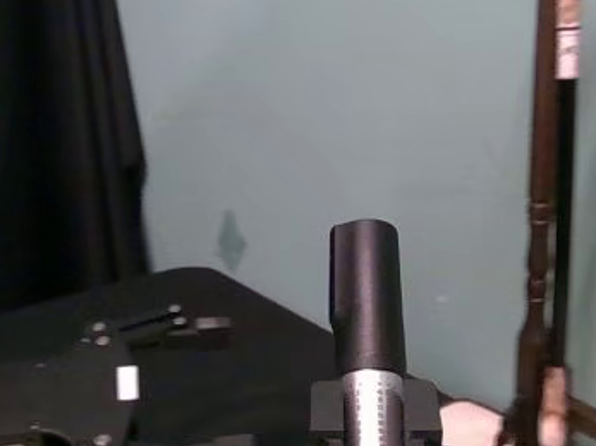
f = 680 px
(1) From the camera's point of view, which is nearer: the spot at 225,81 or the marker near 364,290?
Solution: the marker near 364,290
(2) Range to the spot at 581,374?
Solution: 43.8 cm
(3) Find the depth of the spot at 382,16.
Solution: 51.6 cm
